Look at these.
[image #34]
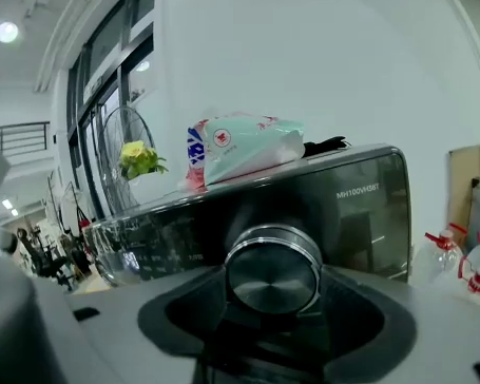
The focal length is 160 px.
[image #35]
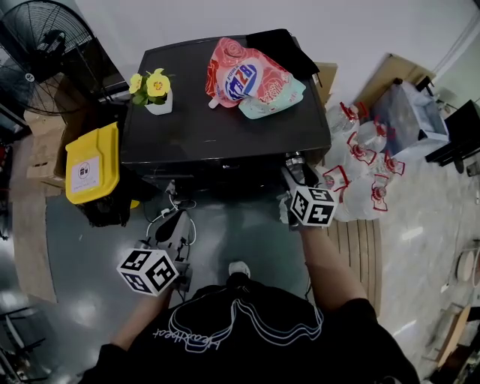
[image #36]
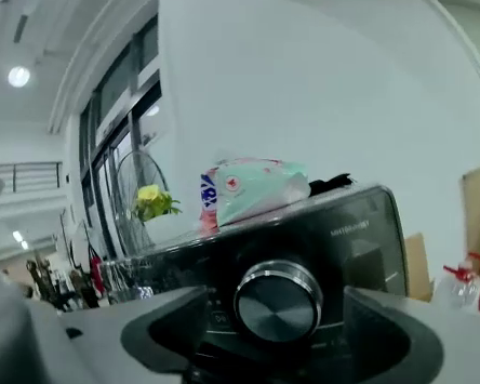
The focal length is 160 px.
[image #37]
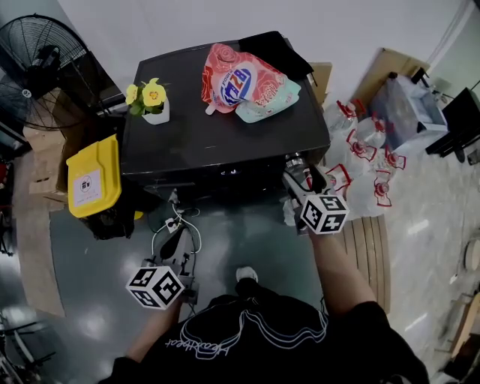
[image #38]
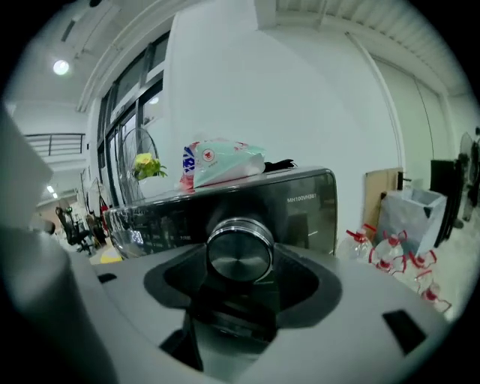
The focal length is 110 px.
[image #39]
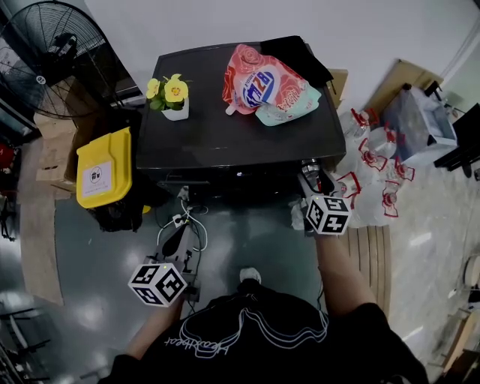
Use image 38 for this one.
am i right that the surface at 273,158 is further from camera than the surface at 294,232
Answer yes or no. yes
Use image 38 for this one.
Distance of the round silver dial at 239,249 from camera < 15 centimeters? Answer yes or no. yes
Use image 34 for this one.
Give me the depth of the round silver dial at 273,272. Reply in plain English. That's 8.8 centimeters.
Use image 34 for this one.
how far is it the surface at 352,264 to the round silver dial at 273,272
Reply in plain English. Approximately 5.7 centimeters.
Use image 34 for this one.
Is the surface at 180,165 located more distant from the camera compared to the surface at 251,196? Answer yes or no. yes
